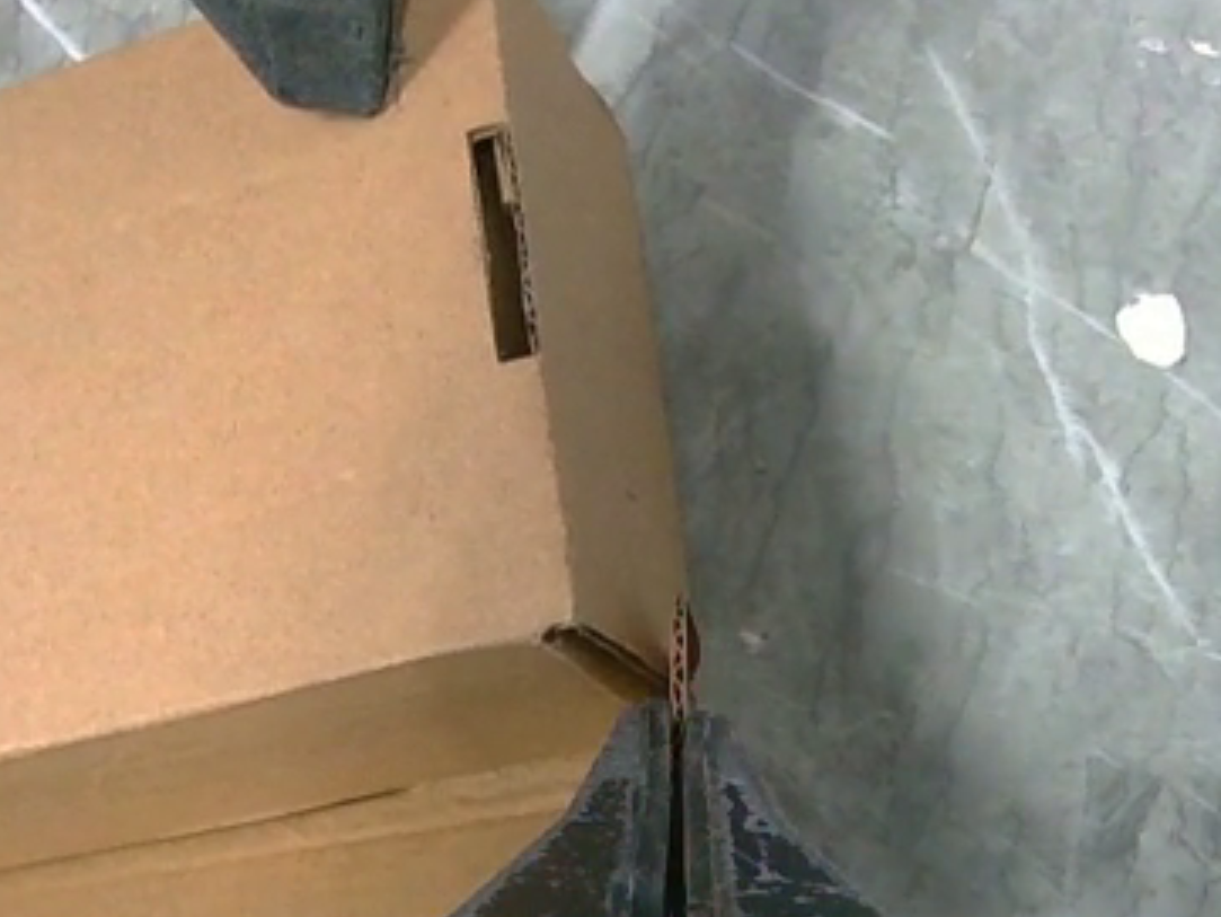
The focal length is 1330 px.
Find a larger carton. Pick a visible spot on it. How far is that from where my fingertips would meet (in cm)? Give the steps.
Where the fingertips would meet: pixel (707, 759), depth ≈ 14.9 cm
Larger carton: pixel (140, 448), depth ≈ 15.0 cm
Ahead = object depth − fingertip depth = 15.0 − 14.9 = 0.1 cm
Right of the fingertips ≈ -6.5 cm
Down from the fingertips ≈ -3.5 cm
Straight-line distance = √(ahead² + right² + down²) = √(0.1² + (-6.5)² + (-3.5)²) = 7.4 cm
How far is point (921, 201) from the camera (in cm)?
19.3
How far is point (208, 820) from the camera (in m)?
0.185
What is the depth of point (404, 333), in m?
0.146
